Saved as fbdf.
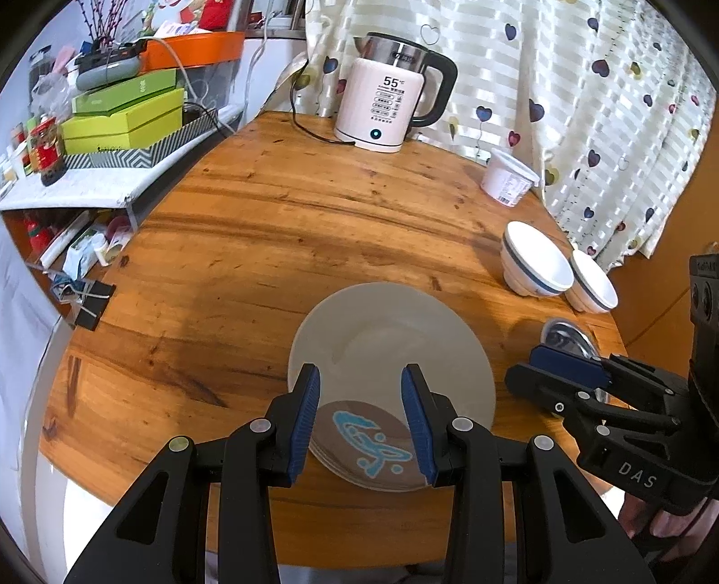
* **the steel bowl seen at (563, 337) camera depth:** 254 mm
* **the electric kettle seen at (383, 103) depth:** 415 mm
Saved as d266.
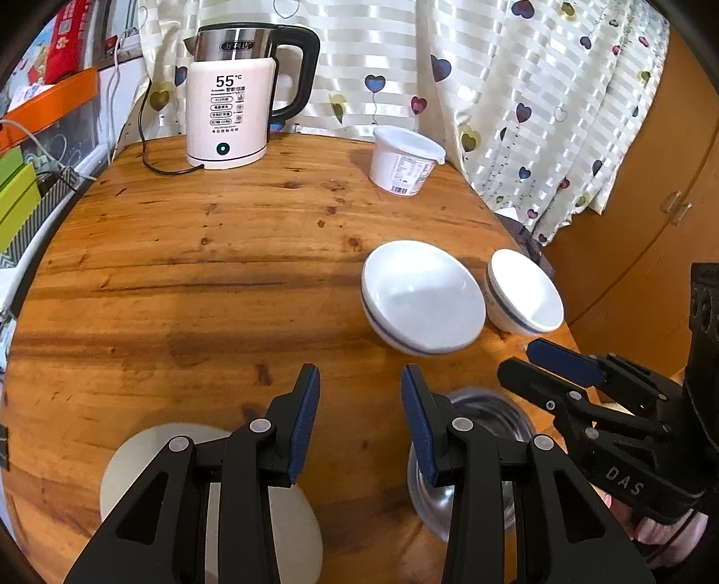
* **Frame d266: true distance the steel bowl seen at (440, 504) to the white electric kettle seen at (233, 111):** 508 mm
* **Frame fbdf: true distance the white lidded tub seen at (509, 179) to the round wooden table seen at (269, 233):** 449 mm
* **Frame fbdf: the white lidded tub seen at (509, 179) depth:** 449 mm
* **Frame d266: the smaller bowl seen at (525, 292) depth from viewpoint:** 307 mm
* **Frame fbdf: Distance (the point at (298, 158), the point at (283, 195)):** 119 mm
